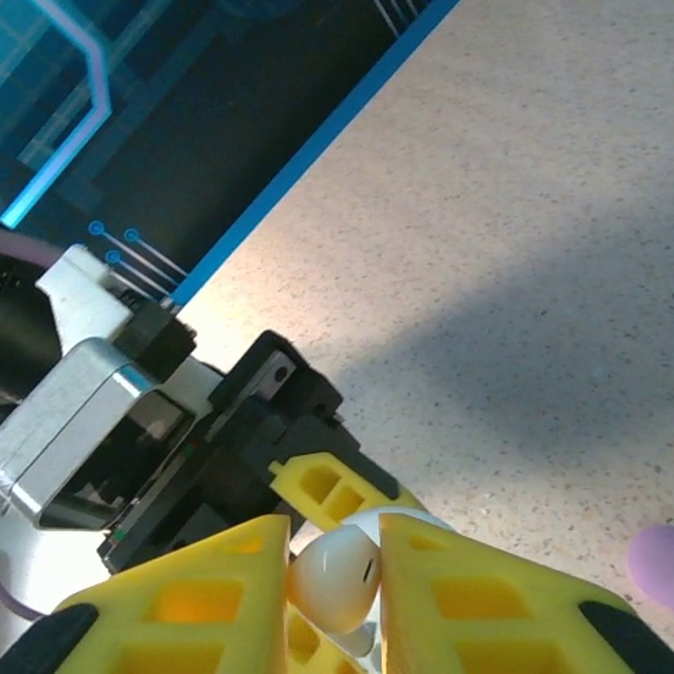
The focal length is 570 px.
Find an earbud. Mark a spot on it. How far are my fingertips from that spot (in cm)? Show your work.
Where the fingertips would meet: pixel (334, 543), depth: about 9.3 cm
Earbud: pixel (334, 576), depth: about 8.5 cm
Ahead = object depth - fingertip depth = 8.5 - 9.3 = -0.8 cm
Right of the fingertips: about 0.0 cm
Down from the fingertips: about 0.2 cm
Distance = sqrt(ahead^2 + right^2 + down^2) = sqrt((-0.8)^2 + 0.0^2 + 0.2^2) = 0.8 cm
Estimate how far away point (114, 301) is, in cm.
15.0
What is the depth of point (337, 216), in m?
0.63
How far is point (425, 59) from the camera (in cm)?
67.4
